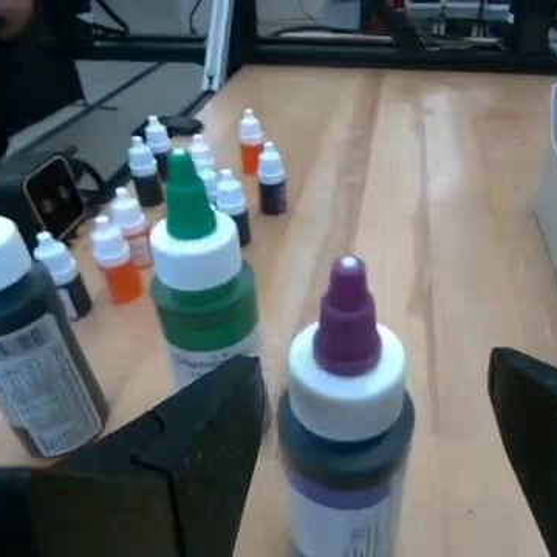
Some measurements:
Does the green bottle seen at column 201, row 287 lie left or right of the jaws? left
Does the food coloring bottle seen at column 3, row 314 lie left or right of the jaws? left
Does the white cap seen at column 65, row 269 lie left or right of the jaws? left
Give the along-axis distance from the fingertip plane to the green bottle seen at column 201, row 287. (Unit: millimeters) about 48 mm
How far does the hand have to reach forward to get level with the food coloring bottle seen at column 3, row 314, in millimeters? about 48 mm
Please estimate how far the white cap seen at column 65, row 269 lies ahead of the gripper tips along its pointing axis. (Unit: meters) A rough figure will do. about 0.14 m
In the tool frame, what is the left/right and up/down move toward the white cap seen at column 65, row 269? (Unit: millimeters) 143 mm to the left / 27 mm down
